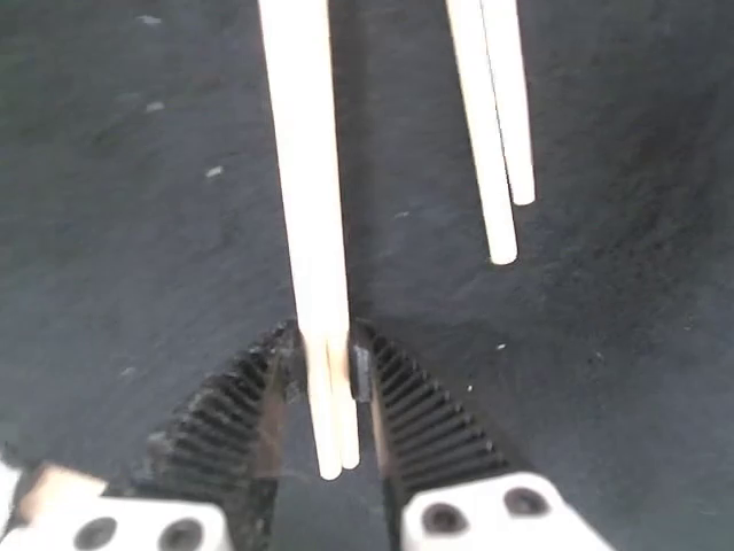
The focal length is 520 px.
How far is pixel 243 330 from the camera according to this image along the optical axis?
0.130m

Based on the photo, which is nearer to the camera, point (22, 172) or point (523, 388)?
point (22, 172)

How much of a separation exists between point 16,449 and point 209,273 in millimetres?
75

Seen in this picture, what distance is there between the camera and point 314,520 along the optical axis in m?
0.158

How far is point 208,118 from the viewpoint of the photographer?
110mm

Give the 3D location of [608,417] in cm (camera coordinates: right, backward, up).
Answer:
(7.1, -15.0, -4.3)

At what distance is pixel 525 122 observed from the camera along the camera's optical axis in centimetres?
11.3

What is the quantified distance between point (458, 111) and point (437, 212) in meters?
0.023

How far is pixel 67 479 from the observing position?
0.145 metres

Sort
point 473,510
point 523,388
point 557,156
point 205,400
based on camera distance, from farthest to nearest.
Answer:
point 523,388 → point 557,156 → point 205,400 → point 473,510

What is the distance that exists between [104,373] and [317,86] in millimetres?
90

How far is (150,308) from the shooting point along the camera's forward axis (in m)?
0.126

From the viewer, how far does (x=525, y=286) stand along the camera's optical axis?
0.429 feet

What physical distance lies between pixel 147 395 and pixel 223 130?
7.2 cm

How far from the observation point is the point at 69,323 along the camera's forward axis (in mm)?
126

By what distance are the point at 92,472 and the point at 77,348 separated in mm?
40

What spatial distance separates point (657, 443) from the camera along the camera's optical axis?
0.508ft

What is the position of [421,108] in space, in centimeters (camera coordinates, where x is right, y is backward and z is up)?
(1.3, -11.2, 3.4)

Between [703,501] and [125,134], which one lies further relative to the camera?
[703,501]

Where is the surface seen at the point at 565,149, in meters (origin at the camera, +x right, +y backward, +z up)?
(0.046, -0.118, 0.027)

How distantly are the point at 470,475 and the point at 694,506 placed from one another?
129 mm

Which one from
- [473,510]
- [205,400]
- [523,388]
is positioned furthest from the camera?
[523,388]
